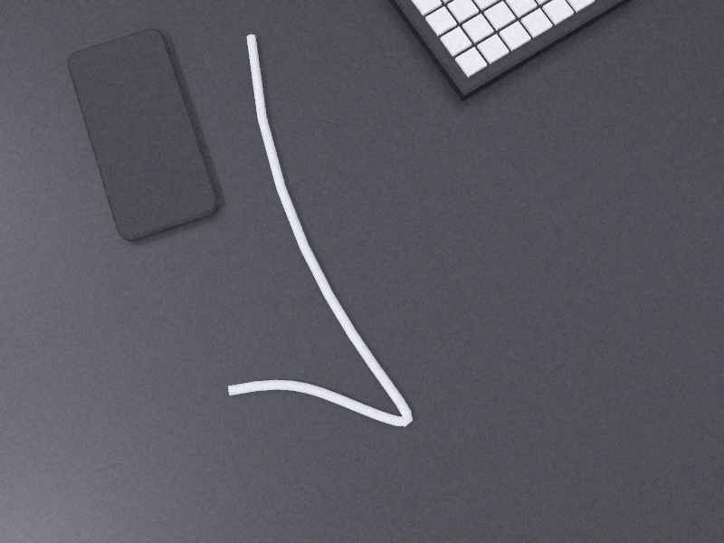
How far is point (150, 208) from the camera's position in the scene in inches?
23.95

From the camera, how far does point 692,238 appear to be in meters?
0.61

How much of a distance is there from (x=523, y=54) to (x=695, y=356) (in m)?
0.24

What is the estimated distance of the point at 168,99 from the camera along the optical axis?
62.8 cm

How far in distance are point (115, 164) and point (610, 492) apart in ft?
1.31

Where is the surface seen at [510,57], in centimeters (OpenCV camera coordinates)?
(10.6, -15.2, 63.2)

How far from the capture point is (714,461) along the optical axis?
22.79 inches

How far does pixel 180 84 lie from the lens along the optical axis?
634mm

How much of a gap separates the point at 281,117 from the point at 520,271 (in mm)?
201

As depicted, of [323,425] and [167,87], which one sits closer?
[323,425]

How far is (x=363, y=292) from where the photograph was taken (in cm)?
60.4

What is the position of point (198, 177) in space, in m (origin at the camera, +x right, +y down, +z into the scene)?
(-0.113, -0.065, 0.614)

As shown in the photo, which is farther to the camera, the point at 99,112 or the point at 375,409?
the point at 99,112

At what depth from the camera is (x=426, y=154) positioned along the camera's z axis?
24.75 inches

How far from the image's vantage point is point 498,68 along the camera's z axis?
63.0 centimetres

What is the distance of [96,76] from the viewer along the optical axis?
63.2cm

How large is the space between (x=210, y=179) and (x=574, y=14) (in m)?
0.29

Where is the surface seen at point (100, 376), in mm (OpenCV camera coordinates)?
(-173, 70, 588)

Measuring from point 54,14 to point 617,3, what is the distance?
0.41 metres

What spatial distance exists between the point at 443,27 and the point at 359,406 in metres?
0.27
